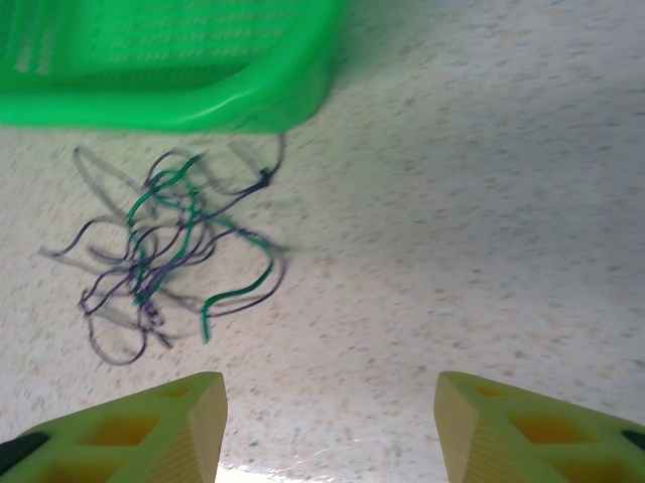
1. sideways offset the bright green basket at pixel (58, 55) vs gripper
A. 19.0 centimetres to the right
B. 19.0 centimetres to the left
B
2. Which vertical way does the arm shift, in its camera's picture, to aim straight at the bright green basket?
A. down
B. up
B
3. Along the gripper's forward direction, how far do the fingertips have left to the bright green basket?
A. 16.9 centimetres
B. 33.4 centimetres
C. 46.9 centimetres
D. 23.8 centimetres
D
